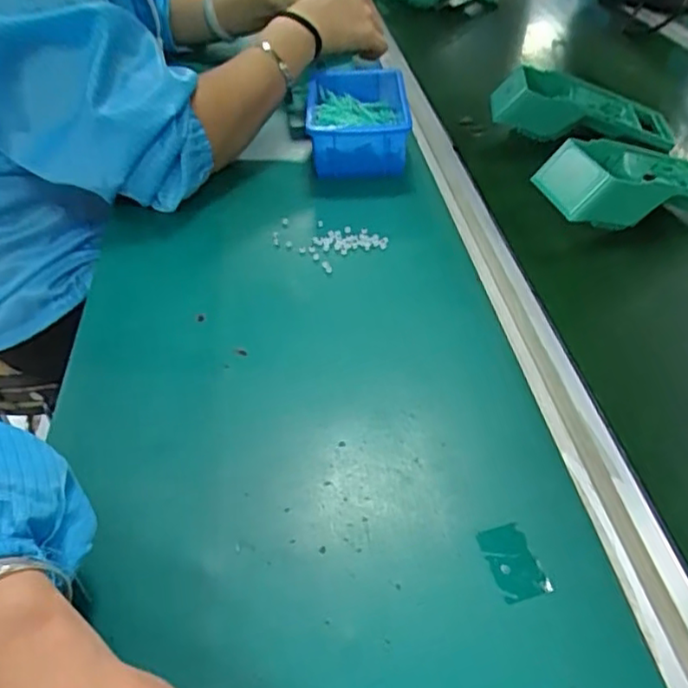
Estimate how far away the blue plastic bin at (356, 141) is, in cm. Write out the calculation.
Opposite edges: (358, 69), (358, 177)
Physical span ≈ 10.9 cm
Span in the image = 177 − 69 = 108 px
Focal length ≈ 620 px
Distance = focal length × physical span ÷ span in the image = 620 × 10.9 ÷ 108 = 62.6 cm
